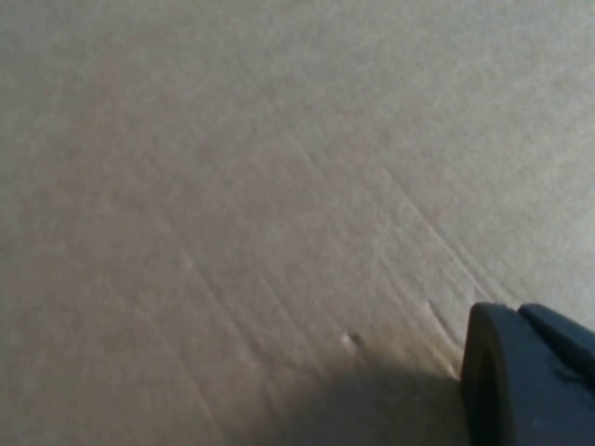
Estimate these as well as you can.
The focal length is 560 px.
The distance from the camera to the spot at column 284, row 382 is 134 mm.
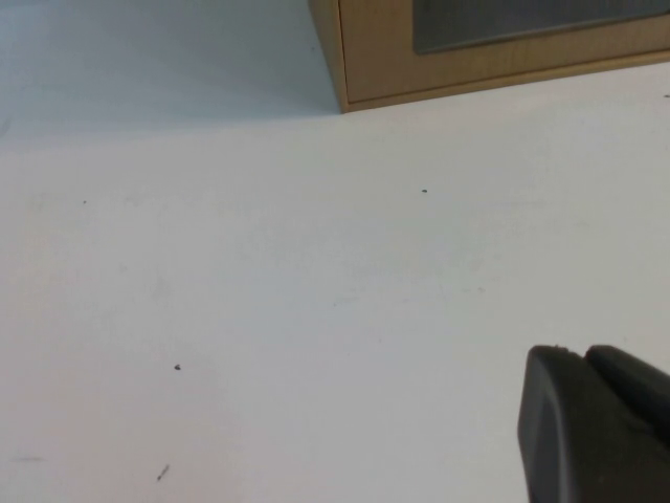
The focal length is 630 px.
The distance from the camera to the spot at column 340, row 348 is 289 mm.
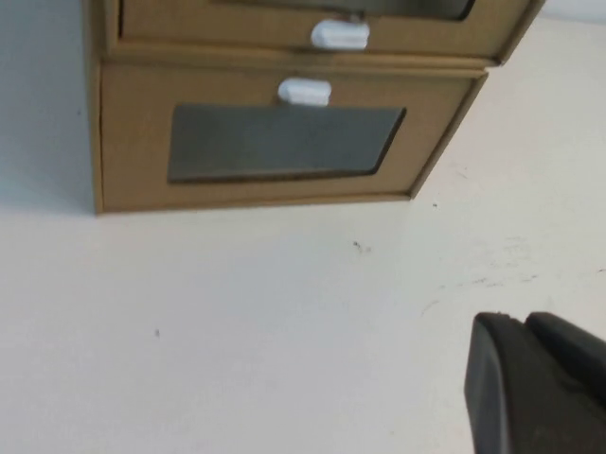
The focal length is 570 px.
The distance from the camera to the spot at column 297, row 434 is 356 mm.
